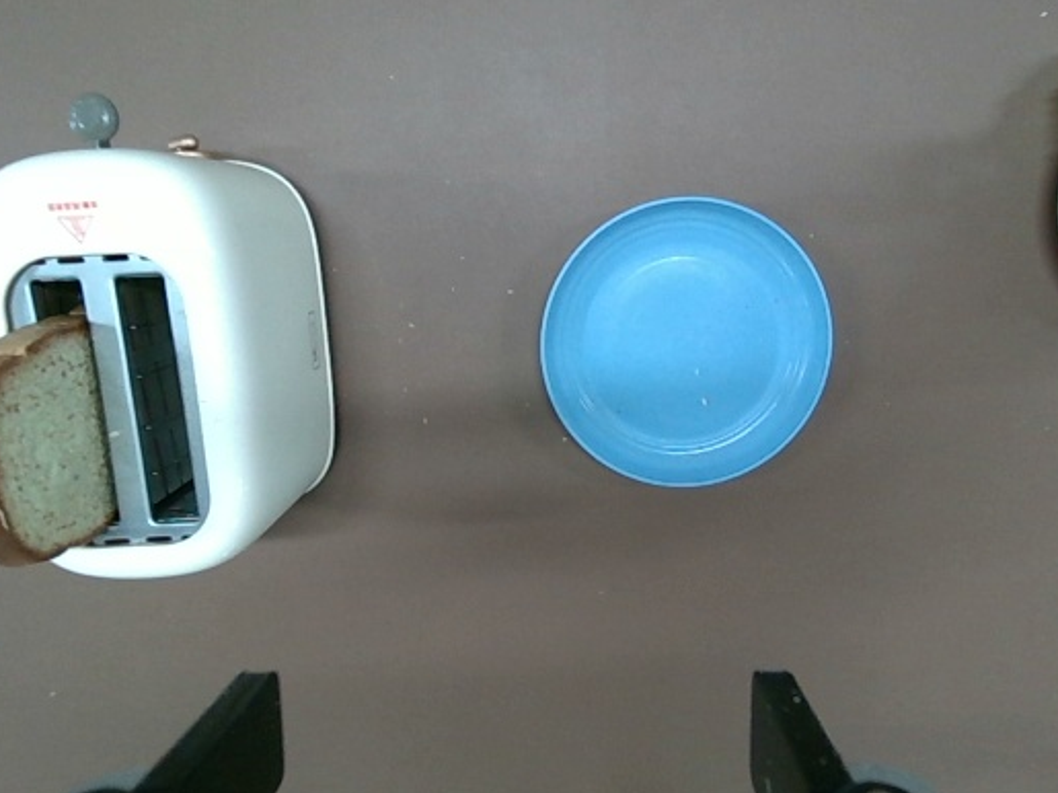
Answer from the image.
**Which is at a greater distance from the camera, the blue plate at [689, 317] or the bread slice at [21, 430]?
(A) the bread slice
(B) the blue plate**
(B)

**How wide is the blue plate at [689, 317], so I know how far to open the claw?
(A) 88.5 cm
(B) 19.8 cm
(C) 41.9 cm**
(B)

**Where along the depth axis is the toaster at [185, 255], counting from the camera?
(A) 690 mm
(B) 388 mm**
(B)

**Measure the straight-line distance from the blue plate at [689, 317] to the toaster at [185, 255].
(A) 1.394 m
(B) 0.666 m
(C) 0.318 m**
(C)

